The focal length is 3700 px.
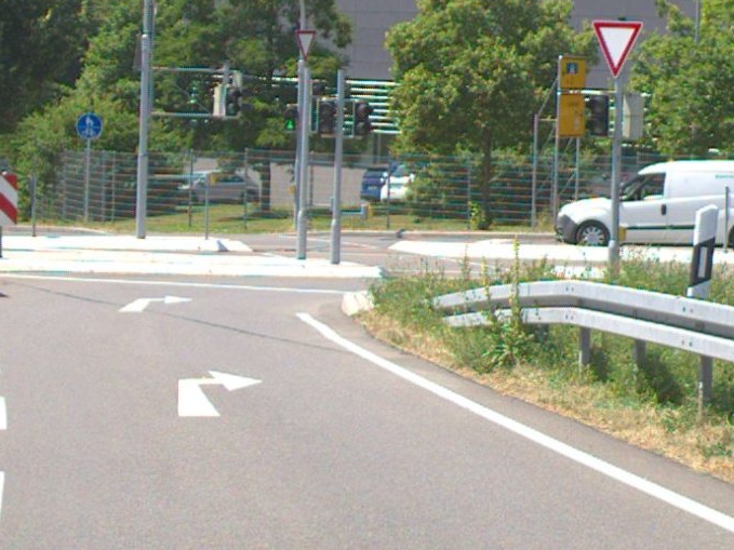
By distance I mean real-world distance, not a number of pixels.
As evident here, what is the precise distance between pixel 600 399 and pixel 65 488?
7104mm

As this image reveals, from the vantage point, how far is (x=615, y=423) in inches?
878

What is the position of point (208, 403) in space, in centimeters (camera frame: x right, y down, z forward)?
(-102, 82, 2380)

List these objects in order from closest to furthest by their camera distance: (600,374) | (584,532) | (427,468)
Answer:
1. (584,532)
2. (427,468)
3. (600,374)

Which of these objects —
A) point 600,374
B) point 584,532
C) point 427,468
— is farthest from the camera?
point 600,374

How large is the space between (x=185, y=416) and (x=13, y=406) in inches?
56.2

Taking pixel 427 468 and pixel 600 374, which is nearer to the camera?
pixel 427 468

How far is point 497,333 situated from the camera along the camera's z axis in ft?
91.4

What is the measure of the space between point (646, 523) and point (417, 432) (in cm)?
555

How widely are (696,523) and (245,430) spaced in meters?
5.87

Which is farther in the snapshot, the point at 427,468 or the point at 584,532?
the point at 427,468

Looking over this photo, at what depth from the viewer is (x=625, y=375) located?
2553 cm

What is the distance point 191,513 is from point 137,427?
533cm

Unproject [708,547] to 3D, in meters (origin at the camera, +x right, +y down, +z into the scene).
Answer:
(1.40, 1.10, 15.13)

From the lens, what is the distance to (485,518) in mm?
16293

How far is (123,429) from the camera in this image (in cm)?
2170

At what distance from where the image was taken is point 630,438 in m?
21.0

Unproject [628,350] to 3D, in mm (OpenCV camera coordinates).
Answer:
(1812, 523, 25594)

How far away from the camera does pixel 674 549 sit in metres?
15.0

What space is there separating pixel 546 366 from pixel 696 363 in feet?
11.9

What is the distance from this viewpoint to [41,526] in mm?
15822

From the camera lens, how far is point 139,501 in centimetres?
1708
